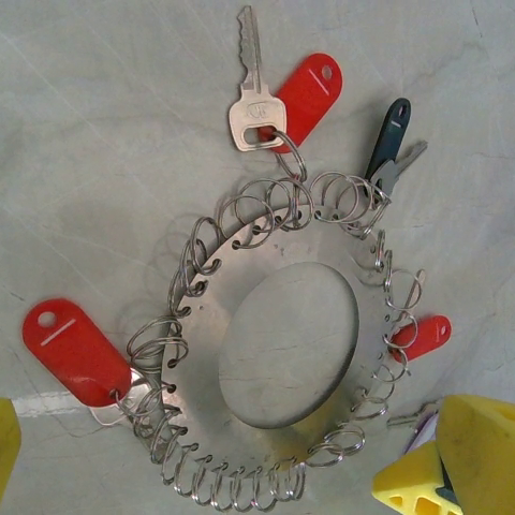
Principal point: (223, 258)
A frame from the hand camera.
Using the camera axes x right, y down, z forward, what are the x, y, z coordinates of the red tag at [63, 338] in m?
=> (-0.056, 0.028, 0.148)
